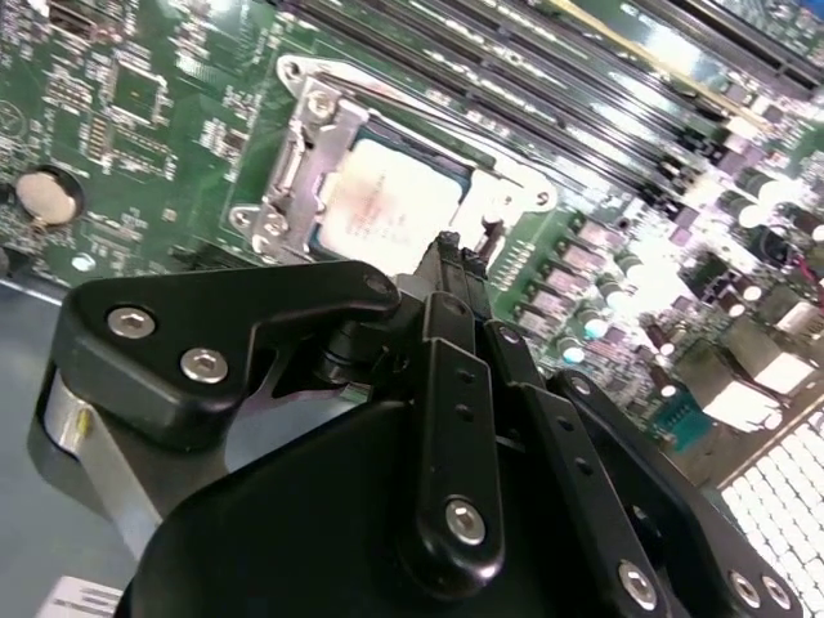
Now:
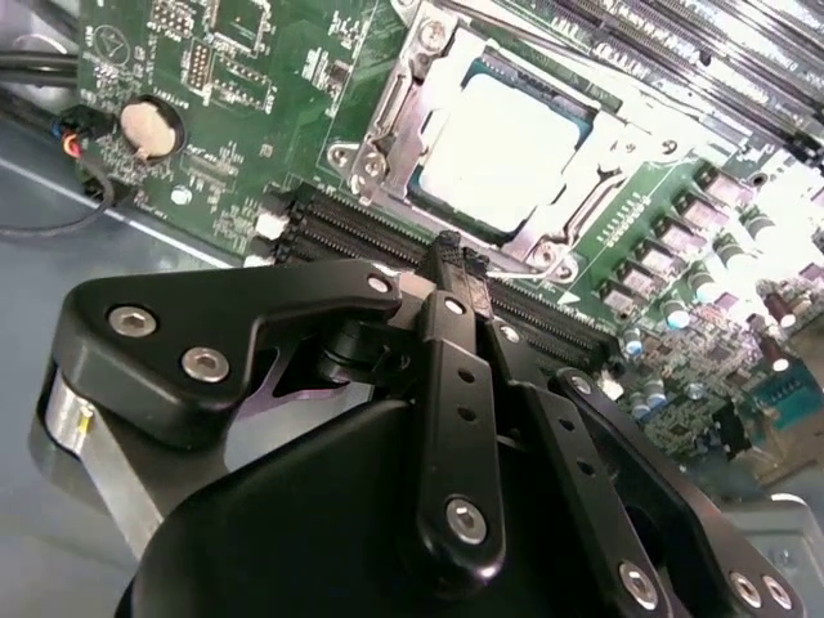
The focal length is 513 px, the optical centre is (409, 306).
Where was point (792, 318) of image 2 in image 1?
[670, 347]
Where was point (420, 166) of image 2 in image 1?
[318, 224]
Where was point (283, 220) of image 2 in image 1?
hidden
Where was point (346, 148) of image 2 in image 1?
[248, 210]
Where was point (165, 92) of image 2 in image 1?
[63, 162]
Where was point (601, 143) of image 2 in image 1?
[482, 197]
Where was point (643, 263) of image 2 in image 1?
[534, 304]
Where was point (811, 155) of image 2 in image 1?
[658, 200]
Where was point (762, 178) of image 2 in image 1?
[626, 222]
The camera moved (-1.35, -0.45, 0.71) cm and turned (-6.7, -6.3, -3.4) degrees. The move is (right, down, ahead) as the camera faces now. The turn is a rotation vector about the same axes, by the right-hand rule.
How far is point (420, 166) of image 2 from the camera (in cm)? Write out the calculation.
Match in image 1: (318, 224)
Lens distortion: small
With the camera's turn undone = (318, 224) rotated by (6.7, 6.3, 3.4) degrees = (381, 159)
Shift in x = 381 − 420 = -39 px
Pixels from centre = 381 − 409 = -28 px
Depth = (focal length × move right − pixels from centre × move ahead) ÷ shift = (513 × (-1.35) − (-28) × 0.71) ÷ (-39) = (-692.55 − (-19.88)) ÷ (-39) = -672.67 ÷ (-39) = 17.2 cm
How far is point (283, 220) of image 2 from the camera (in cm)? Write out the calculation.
Match in image 1: hidden, so can't triangulate
Estimated depth ≈ 18.3 cm
